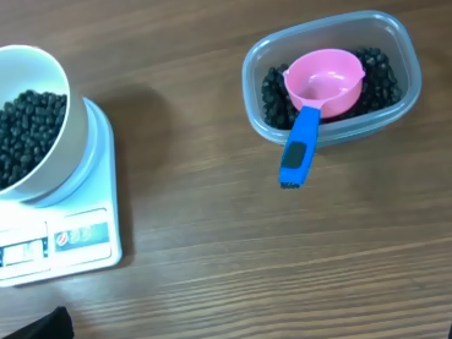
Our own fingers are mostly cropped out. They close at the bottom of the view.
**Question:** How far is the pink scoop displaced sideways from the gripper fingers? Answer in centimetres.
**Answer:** 5.7 centimetres right.

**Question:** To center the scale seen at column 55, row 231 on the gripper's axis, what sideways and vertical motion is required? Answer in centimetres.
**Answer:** 23.2 centimetres left; 15.2 centimetres down.

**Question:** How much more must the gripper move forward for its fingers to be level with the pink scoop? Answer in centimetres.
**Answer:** 35.1 centimetres.

